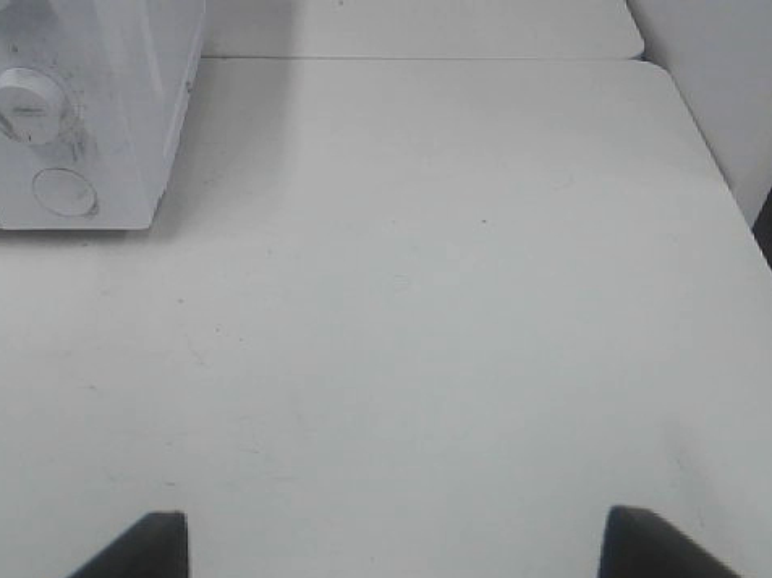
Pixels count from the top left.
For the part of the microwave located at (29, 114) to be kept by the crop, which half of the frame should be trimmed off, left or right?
right
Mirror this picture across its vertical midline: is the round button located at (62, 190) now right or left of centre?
right
